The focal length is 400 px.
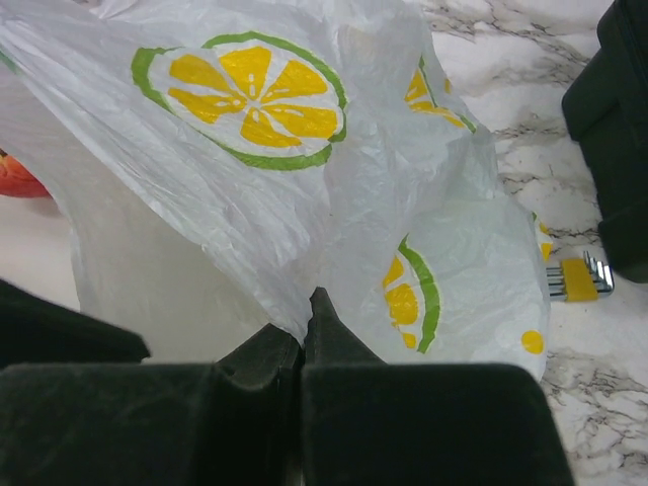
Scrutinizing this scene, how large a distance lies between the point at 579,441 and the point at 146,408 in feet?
1.155

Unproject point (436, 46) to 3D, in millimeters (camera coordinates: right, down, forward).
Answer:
(103, -186, 368)

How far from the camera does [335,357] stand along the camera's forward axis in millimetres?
82

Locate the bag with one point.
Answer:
(243, 203)

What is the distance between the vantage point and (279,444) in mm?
59

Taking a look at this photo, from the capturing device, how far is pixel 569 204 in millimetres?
328

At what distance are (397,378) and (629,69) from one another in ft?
0.987

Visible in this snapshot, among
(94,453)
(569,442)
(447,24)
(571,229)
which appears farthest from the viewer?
(447,24)

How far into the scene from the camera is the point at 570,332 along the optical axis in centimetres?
30.6

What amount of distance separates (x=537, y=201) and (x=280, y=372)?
32.2cm

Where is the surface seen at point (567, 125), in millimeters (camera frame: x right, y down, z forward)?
(208, -104, 340)

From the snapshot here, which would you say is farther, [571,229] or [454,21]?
[454,21]

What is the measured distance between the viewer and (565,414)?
0.294 meters

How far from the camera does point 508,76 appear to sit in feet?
1.172

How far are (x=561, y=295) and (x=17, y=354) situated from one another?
33.6cm

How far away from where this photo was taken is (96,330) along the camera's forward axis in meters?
0.143

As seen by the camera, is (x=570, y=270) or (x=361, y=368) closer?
(x=361, y=368)

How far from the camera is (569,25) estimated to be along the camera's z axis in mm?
365
